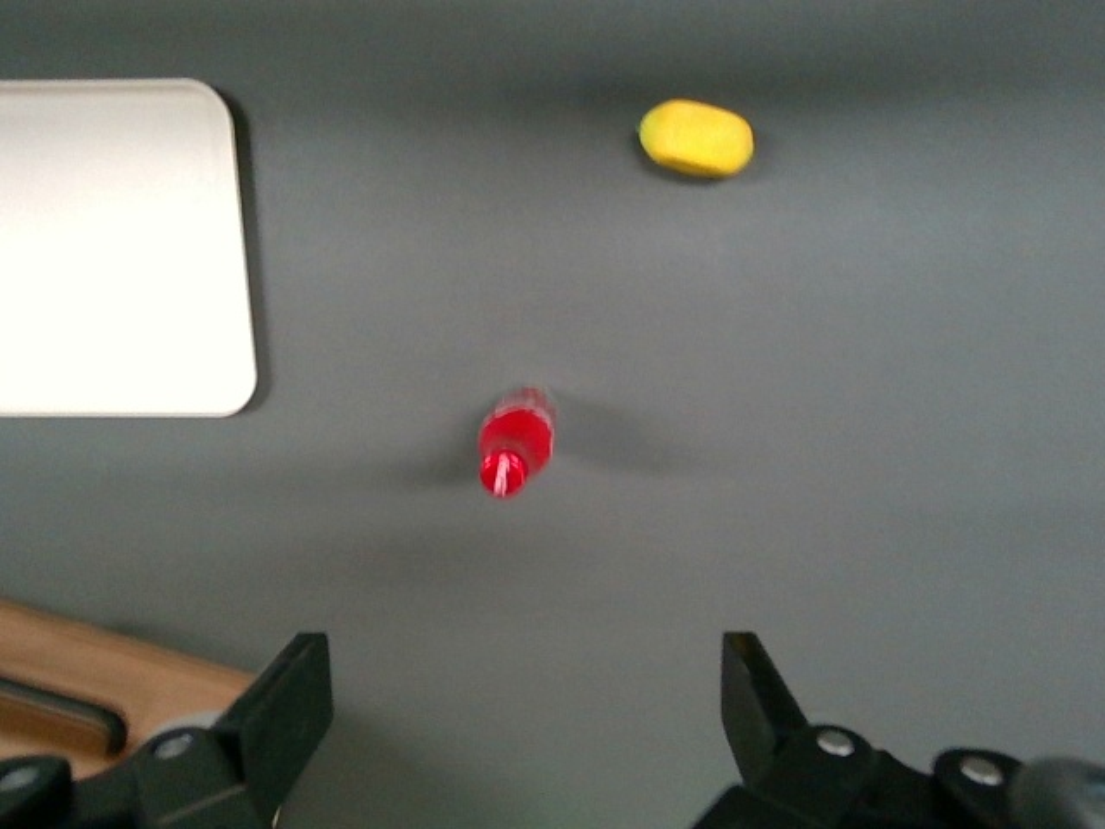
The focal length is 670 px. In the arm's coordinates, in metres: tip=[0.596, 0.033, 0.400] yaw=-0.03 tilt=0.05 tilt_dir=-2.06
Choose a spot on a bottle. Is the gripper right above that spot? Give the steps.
Bottle: at (515, 432)
Spot straight below the gripper: (563, 391)
Error right in the image ≈ -0.027 m
Error up in the image ≈ -0.005 m
Image right, in the arm's axes = (cos(yaw), sin(yaw)) = (cos(-0.03), sin(-0.03)) = (1.000, -0.030)
Image up, in the arm's axes = (-sin(yaw), cos(yaw)) = (0.030, 1.000)
Move = error right × image right + error up × image up = -0.027 × (1.000, -0.030) + (-0.005) × (0.030, 1.000) = (-0.027, -0.004) m
Goal = tip + move = (0.596, 0.033) + (-0.027, -0.004) = (0.569, 0.029) m
Length of the move = √((-0.027)² + (-0.004)²) = 0.027 m
Lined up (within 0.02 m)? 0.027 ≥ 0.02, so no
